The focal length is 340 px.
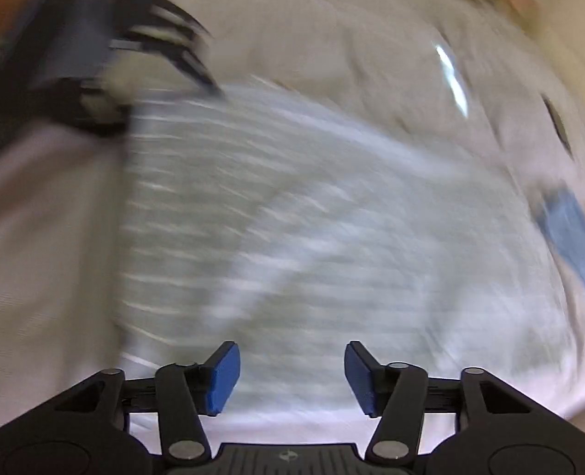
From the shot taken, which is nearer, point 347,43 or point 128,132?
point 128,132

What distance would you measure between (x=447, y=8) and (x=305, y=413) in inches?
49.17

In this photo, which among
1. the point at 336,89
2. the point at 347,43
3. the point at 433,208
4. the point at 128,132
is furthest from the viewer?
the point at 347,43

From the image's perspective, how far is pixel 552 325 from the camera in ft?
1.128

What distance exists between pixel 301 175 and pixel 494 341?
25.4cm

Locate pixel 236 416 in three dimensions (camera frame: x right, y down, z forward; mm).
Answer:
(-36, 113, 195)

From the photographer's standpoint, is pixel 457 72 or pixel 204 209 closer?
pixel 204 209

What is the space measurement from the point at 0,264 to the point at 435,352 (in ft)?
1.173

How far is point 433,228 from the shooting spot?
33.7cm

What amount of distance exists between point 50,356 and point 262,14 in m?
0.565

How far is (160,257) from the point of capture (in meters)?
0.226

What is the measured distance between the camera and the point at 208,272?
234mm

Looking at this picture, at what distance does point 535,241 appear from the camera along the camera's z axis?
416 mm

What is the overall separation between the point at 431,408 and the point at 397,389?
14 mm

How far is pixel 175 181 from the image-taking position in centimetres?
25.9

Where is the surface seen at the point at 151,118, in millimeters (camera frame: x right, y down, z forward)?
(-128, -112, 283)

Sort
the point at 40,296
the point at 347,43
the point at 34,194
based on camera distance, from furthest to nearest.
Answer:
the point at 347,43 > the point at 34,194 > the point at 40,296

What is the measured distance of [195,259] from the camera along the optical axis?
9.23 inches

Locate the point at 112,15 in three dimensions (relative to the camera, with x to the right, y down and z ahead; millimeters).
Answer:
(-129, -168, 187)

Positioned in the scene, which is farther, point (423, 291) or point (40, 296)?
point (423, 291)

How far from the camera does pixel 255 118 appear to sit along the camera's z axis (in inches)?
13.09

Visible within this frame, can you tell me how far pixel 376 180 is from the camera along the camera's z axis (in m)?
0.346

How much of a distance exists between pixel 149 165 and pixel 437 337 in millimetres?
284
